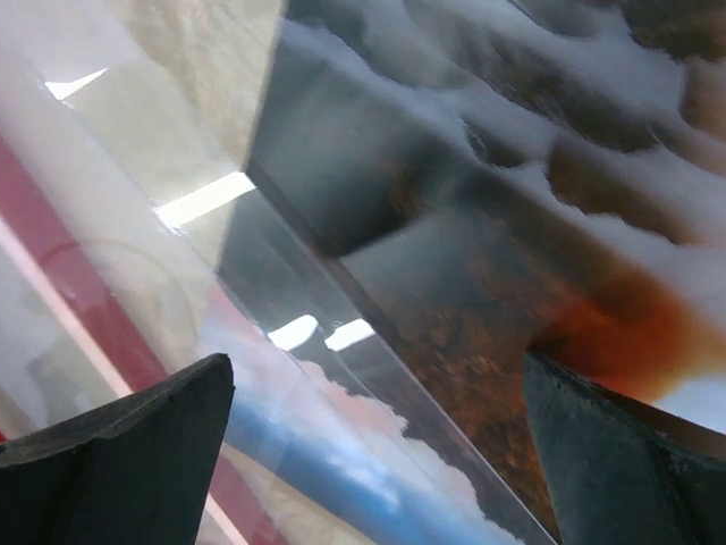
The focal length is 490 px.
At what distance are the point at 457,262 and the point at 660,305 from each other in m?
0.054

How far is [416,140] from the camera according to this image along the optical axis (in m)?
0.128

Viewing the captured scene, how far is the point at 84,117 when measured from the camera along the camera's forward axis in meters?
0.181

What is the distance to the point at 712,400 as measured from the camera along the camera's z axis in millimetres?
128

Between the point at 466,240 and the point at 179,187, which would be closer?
the point at 466,240

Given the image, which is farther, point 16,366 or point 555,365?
point 16,366

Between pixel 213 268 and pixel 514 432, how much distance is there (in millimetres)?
127

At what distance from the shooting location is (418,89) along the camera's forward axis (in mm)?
121

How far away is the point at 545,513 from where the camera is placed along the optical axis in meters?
0.183

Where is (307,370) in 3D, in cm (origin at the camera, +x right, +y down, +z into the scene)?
(-2.2, 4.0, 19.9)

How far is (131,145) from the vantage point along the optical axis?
178mm

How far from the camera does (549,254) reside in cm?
12.8

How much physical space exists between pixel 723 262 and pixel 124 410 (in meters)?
0.134

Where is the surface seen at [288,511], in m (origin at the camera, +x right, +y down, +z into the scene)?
(-0.043, 0.138, 0.282)

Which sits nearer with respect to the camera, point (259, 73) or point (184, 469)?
point (184, 469)

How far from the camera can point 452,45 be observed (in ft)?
0.369

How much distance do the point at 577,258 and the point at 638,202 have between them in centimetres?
2.0
